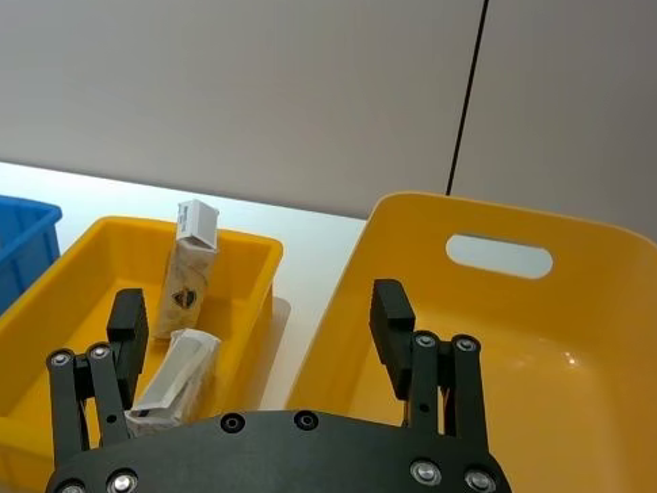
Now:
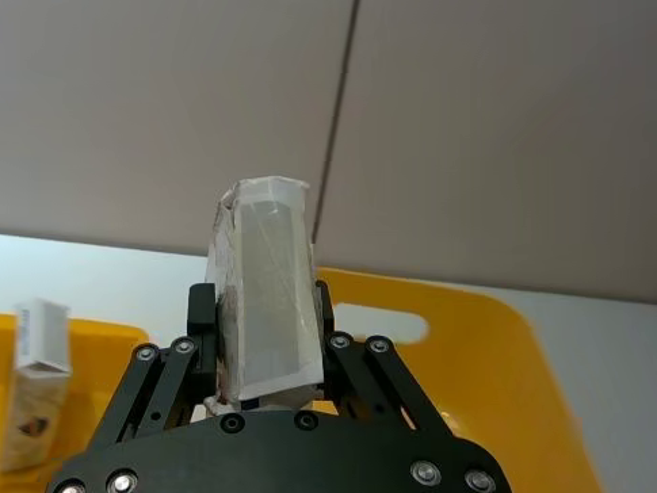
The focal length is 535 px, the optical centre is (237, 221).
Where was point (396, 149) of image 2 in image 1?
[532, 105]
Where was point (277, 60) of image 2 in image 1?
[413, 19]
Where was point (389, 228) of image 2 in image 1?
[525, 189]
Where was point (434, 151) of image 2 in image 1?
[573, 105]
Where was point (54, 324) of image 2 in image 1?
[207, 218]
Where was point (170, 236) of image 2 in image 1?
[308, 193]
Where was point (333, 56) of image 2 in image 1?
[468, 12]
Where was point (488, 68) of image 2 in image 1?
[633, 14]
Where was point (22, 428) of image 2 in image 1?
[176, 297]
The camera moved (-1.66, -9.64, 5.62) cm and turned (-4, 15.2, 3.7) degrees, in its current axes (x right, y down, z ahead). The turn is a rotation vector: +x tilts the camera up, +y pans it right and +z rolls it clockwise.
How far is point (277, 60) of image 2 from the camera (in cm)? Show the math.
Same point in image 1: (413, 19)
Lens distortion: small
With the camera's turn undone = (413, 19) rotated by (4, -15.2, -3.7) degrees = (254, -21)
Disparity in y = -21 − 60 = -81 px
Pixels from centre = -21 − 221 = -242 px
Depth = (focal length × move down − pixels from centre × move ahead) ÷ disparity = (535 × (-9.64) − (-242) × 5.62) ÷ (-81) = (-5157.4 − (-1360.04)) ÷ (-81) = -3797.36 ÷ (-81) = 46.9 cm
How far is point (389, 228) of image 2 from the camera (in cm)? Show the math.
Same point in image 1: (525, 189)
Lens distortion: small
With the camera's turn undone = (525, 189) rotated by (4, -15.2, -3.7) degrees = (359, 143)
Disparity in y = 143 − 228 = -85 px
Pixels from centre = 143 − 221 = -78 px
Depth = (focal length × move down − pixels from centre × move ahead) ÷ disparity = (535 × (-9.64) − (-78) × 5.62) ÷ (-85) = (-5157.4 − (-438.36)) ÷ (-85) = -4719.04 ÷ (-85) = 55.5 cm
